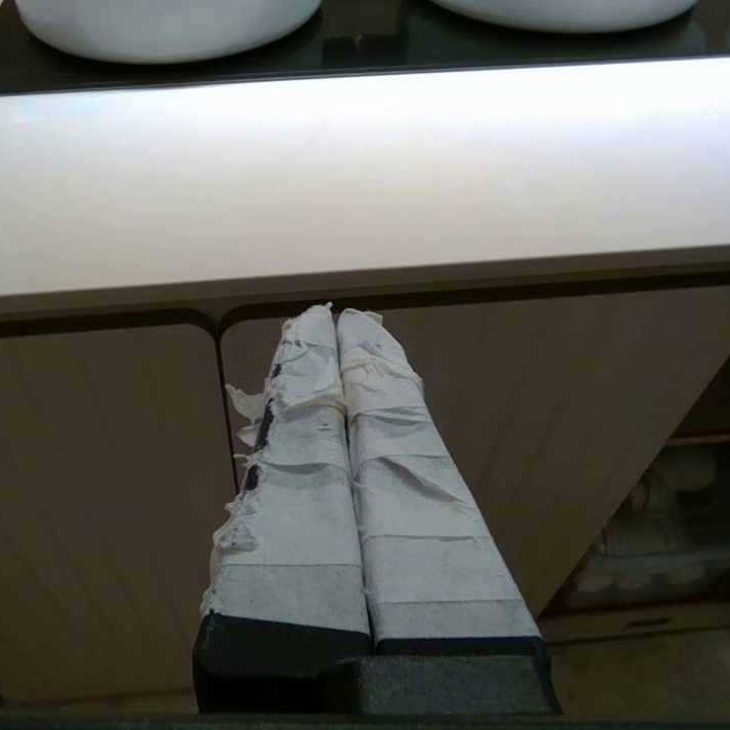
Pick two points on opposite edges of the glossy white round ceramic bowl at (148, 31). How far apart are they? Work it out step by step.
Real size ≈ 26.3 cm
Edges: (31, 31), (291, 31)
Apparent size = 291 - 31 = 260 px
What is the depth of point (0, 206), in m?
0.507
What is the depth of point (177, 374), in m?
0.503
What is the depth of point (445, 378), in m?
0.539
